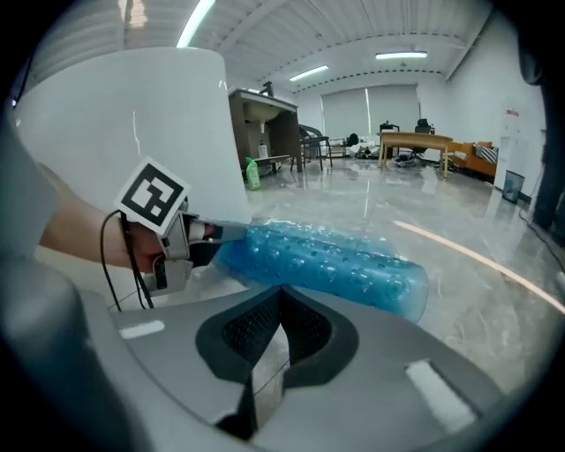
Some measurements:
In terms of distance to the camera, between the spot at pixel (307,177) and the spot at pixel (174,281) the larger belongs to the spot at pixel (307,177).
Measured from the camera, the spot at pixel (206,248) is 19.8 cm away.
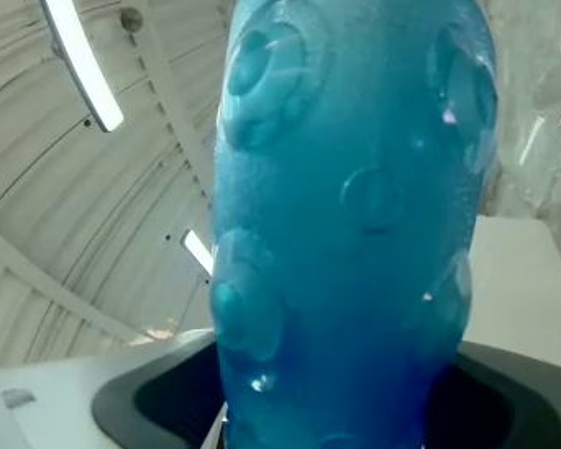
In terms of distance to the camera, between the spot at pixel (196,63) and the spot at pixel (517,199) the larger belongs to the spot at pixel (196,63).
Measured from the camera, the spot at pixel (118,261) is 204.5 cm away.
